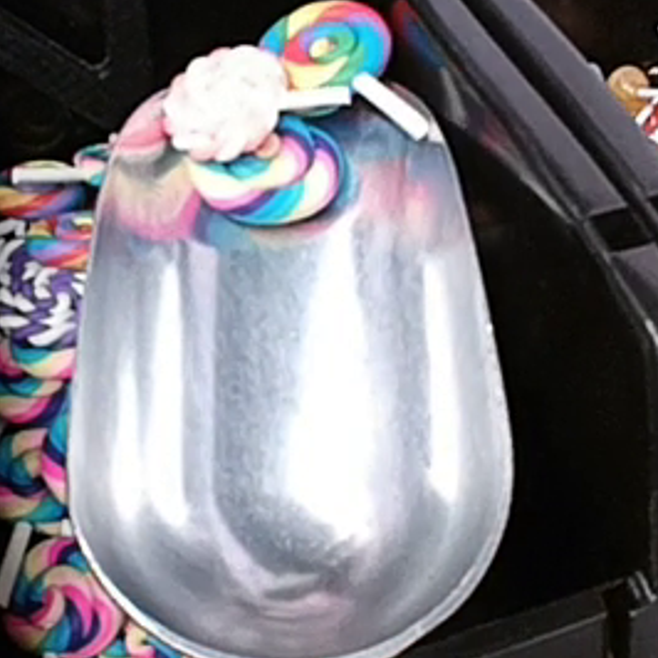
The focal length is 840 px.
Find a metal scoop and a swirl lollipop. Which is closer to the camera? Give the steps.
Metal scoop: at (283, 394), depth: about 11.6 cm
Swirl lollipop: at (307, 75), depth: about 14.2 cm
Compare the depths: 11.6 < 14.2
Closer: metal scoop
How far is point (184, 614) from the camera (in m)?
0.093
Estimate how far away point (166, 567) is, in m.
0.098
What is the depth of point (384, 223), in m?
0.129
